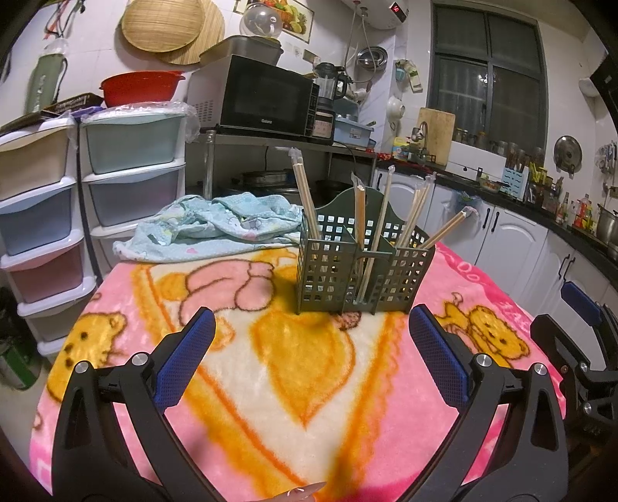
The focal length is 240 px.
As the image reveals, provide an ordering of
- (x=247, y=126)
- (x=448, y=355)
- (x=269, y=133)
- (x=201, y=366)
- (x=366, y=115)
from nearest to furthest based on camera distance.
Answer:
1. (x=448, y=355)
2. (x=201, y=366)
3. (x=247, y=126)
4. (x=269, y=133)
5. (x=366, y=115)

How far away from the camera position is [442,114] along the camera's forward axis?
1517 mm

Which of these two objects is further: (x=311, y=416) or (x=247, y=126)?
(x=247, y=126)

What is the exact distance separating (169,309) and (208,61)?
91.2cm

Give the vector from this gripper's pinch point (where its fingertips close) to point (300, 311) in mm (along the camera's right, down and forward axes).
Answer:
(-11, 51, 178)

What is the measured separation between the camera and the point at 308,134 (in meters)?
0.97

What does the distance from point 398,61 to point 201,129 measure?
1.73 m

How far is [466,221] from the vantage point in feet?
3.98

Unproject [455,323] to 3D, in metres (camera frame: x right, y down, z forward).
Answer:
(0.231, 0.122, 0.311)

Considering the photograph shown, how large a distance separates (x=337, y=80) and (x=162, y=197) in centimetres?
96.6

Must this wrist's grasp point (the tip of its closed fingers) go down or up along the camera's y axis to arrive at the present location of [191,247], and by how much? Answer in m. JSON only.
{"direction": "up", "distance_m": 0.032}

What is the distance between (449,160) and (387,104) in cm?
67.4

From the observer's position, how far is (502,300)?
38.1 cm

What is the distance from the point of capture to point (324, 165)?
167.5cm

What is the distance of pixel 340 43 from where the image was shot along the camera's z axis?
1270mm

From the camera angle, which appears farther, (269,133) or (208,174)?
(269,133)

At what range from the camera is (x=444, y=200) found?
1272 mm

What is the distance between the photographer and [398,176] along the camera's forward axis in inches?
56.22

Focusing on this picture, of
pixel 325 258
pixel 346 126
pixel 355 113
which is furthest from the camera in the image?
pixel 355 113

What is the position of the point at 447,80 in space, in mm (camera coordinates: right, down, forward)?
(1276, -1529, 1522)

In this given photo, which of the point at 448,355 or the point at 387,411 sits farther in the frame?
the point at 387,411

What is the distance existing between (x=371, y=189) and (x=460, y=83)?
221.5cm

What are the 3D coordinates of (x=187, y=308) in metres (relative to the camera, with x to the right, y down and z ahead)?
(-0.158, 0.081, 0.274)

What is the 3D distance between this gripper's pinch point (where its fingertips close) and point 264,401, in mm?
125

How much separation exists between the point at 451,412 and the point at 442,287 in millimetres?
277

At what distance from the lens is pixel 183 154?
645 millimetres

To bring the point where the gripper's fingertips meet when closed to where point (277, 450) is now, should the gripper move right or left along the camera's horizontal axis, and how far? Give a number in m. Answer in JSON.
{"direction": "left", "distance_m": 0.025}
